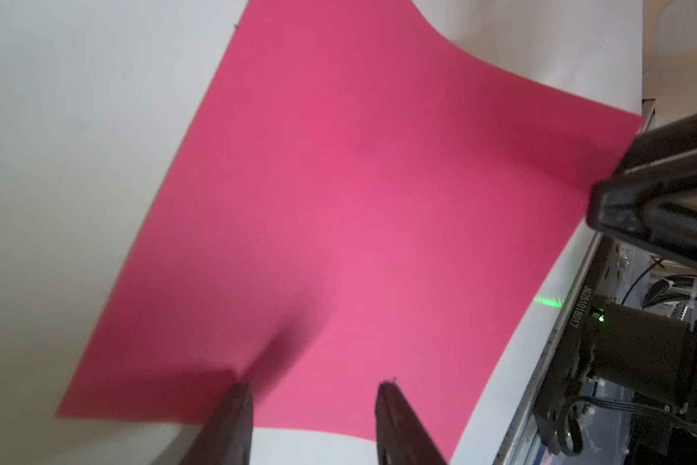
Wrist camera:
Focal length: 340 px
- In gripper terms, how much left/right and up/down until the tool tip points at the pink sheet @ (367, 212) in inches?
- Translate 0.7 in to the right and 1.4 in up.
- How far away along the pointing direction is the pink sheet from the gripper fingertips in inches?
- Still 1.7 in.
